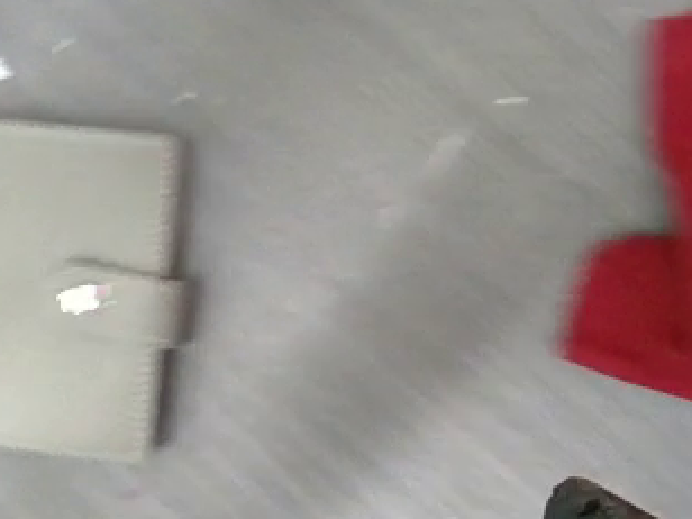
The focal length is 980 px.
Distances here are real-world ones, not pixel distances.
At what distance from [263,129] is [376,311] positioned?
69 millimetres

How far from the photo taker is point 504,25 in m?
0.314

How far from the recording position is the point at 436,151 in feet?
1.032

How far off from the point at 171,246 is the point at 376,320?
0.230 feet

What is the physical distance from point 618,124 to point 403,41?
71 mm

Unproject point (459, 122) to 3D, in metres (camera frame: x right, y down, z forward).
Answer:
(0.035, -0.042, 0.314)

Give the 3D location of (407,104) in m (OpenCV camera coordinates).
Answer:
(0.019, -0.048, 0.316)

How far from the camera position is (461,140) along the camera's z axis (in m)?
0.314

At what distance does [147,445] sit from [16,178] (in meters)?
0.096

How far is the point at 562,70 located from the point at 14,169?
17.4cm

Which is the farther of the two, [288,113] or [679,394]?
[288,113]

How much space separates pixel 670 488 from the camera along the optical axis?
305mm

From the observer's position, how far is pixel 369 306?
315mm

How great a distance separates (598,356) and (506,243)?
1.76 inches

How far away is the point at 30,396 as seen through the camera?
0.310 meters

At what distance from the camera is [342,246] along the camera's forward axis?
31.6cm

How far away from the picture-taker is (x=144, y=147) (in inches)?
12.25

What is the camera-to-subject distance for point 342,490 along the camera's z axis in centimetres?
31.4

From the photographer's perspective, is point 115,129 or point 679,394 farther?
point 115,129

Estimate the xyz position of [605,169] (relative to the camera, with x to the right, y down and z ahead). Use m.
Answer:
(0.079, -0.027, 0.309)
